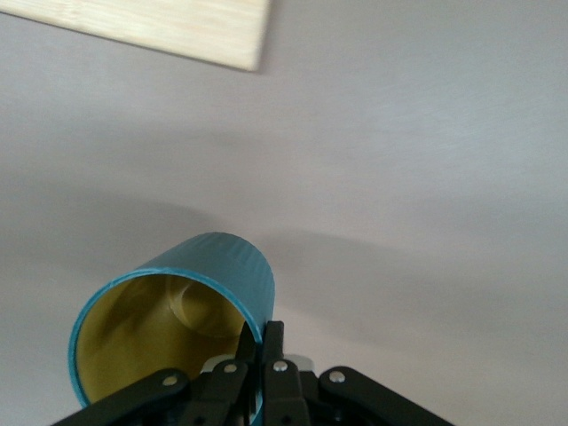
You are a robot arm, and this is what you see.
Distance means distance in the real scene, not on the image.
**Question:** Please give distance of pixel <86, 145> from pixel <429, 301>.
**Answer:** Approx. 33.3 centimeters

**Question:** Is pixel <65, 287> nearer the camera than pixel <431, 13> is?
**Answer:** Nope

**Question:** Where along the depth axis is pixel <239, 95>, counting from the camera?
**Answer:** Approx. 27.6 centimeters

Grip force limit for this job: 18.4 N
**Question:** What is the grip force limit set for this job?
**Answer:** 18.4 N

**Question:** Calculate the distance from the cup at <226, 271> to pixel <118, 233>.
**Answer:** Approx. 19.9 centimeters

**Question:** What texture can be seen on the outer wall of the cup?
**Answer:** The outer wall has fine ridges running along its length.

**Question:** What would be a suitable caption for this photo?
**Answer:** A black gripper holds the rim of a blue cup with a yellowish inside above a plain grey surface.

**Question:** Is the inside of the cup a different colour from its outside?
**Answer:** Yes, it is

